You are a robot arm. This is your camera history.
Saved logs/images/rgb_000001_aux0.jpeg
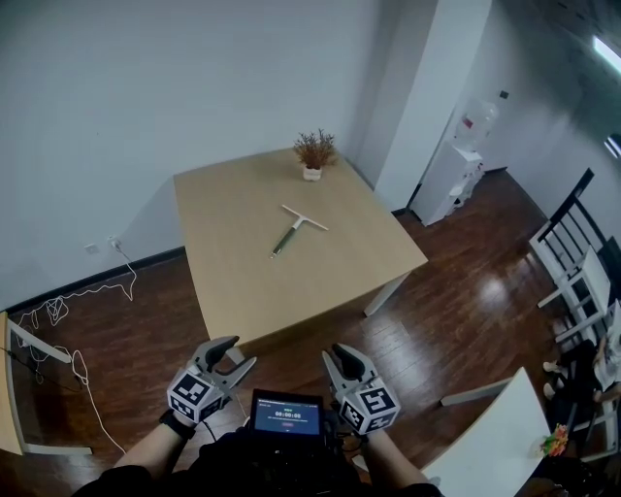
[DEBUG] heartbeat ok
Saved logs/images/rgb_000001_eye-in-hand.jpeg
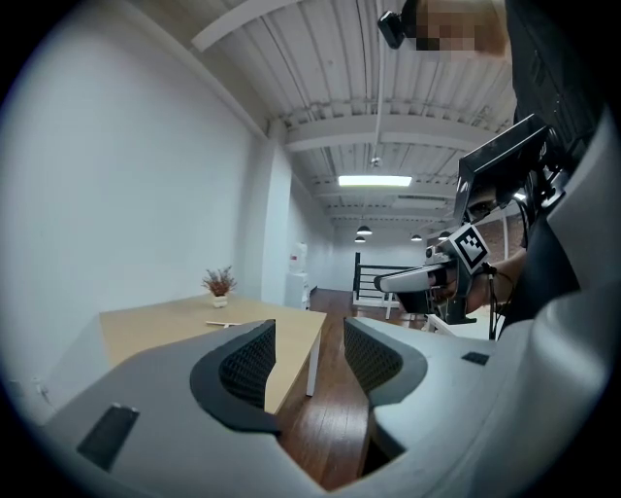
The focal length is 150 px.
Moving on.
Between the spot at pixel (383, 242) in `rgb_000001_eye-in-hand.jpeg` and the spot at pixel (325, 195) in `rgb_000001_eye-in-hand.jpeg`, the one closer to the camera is the spot at pixel (325, 195) in `rgb_000001_eye-in-hand.jpeg`.
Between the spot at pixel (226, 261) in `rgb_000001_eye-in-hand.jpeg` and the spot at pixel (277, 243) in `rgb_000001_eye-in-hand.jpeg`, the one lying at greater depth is the spot at pixel (277, 243) in `rgb_000001_eye-in-hand.jpeg`.
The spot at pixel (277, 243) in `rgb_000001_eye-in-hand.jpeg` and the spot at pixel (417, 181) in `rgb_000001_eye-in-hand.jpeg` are 3.6 m apart.
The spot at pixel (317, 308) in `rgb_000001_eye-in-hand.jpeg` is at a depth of 3.0 m.
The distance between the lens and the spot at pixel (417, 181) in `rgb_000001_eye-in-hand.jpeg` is 2.9 m.
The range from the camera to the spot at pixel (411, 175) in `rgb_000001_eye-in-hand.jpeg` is 2.8 m.
